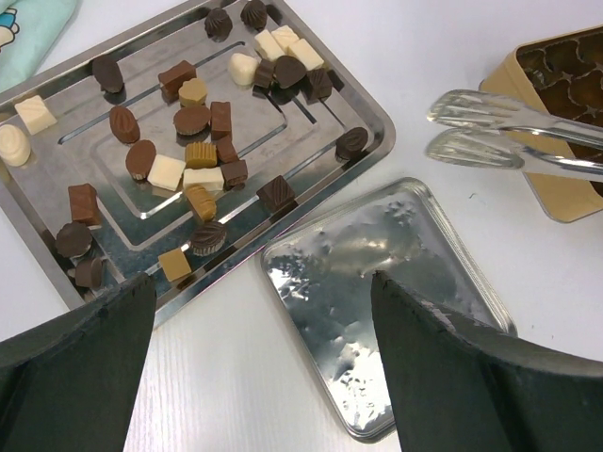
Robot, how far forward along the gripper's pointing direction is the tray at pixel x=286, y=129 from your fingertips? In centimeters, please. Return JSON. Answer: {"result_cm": 25.4}
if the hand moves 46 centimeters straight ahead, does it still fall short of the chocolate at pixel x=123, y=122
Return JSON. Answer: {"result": false}
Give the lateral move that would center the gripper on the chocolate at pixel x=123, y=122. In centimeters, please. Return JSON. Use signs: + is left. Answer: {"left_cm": 12.8}
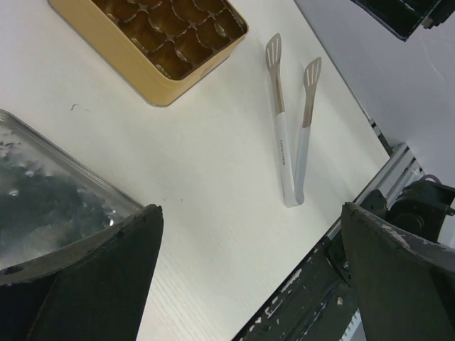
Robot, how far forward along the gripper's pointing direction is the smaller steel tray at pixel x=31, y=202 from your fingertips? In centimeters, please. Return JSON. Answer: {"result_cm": 7.3}
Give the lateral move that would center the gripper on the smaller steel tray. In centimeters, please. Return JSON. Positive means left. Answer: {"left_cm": 19.8}
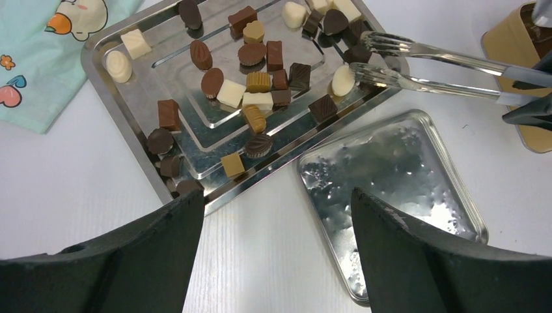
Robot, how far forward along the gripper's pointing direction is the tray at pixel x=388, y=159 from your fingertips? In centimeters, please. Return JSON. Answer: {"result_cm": 13.6}
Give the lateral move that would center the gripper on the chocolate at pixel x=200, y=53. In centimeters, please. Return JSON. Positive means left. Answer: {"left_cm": 9.3}
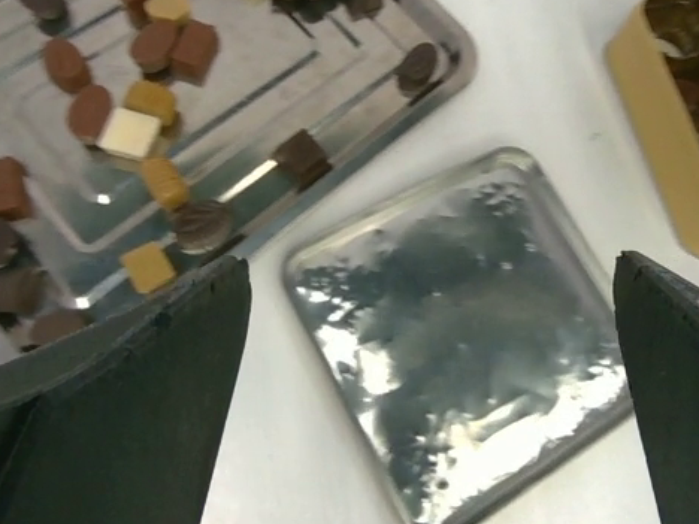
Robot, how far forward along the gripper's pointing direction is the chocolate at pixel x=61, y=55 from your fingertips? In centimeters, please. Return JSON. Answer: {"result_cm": 23.1}
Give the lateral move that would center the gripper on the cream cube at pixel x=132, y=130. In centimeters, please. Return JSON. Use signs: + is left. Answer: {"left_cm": 17.8}
